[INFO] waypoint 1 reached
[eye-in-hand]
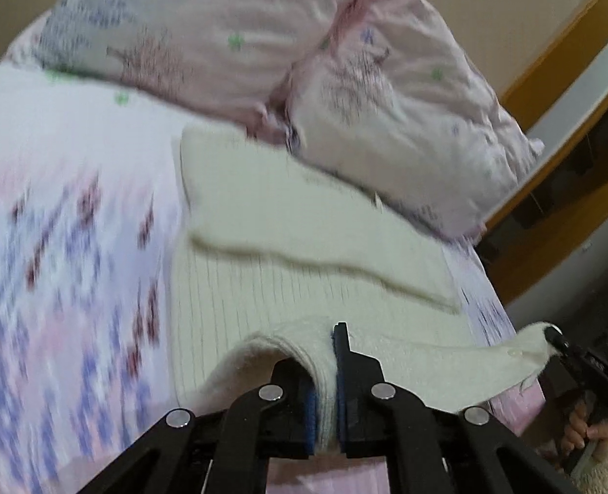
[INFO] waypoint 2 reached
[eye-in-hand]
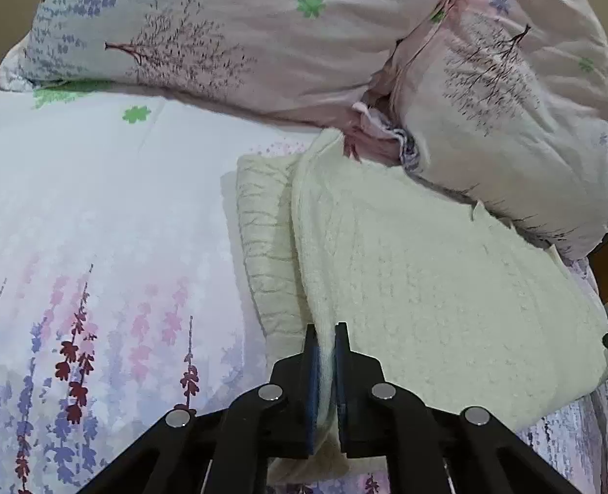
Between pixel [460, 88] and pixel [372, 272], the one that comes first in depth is pixel [372, 272].
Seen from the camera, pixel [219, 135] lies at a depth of 23 centimeters.
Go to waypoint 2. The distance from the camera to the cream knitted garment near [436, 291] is 18 centimeters.
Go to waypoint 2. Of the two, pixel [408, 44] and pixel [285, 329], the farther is pixel [408, 44].
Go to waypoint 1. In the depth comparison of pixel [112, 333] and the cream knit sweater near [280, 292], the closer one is pixel [112, 333].
